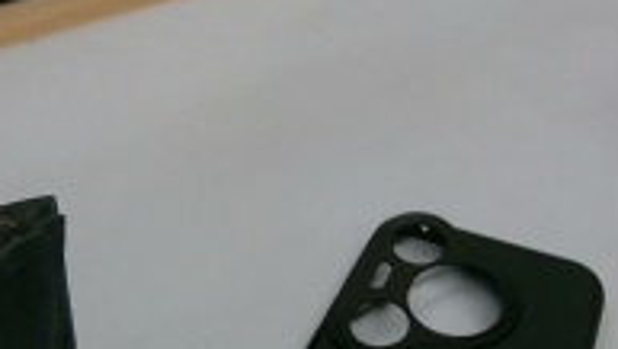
[request] Please tell me whether the surface at column 533, row 241 or the surface at column 158, row 84 is farther from the camera.
[reply] The surface at column 158, row 84 is further.
[request] Camera-to-surface at column 139, row 212 range?
[reply] Around 26.5 cm.
[request] If you stretched a string from the surface at column 533, row 241 straight to the surface at column 139, row 212, how long would it be?
[reply] Straight line: 14.5 cm.
[request] what depth is the surface at column 68, row 180 at
[reply] Roughly 28.3 cm from the viewpoint.
[request] Estimate how far from the lens the surface at column 401, row 59 is.
[reply] 33.8 cm or so.
[request] distance from camera to the surface at column 49, row 129?
[reply] It's about 31.0 cm away.
